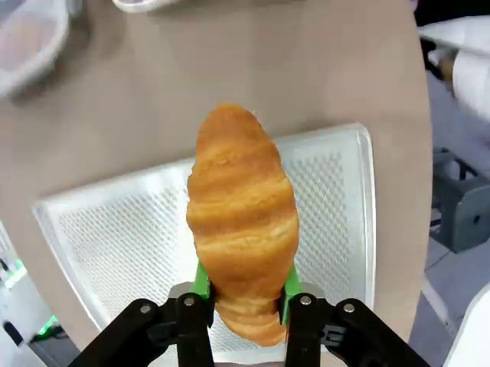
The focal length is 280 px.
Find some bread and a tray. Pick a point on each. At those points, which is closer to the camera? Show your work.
Bread: at (244, 222), depth ~ 11.0 cm
Tray: at (115, 229), depth ~ 30.3 cm
Depths: 11.0 < 30.3
Closer to the camera: bread
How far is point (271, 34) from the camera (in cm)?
22.8
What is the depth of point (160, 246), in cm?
30.8
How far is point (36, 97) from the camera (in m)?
0.250
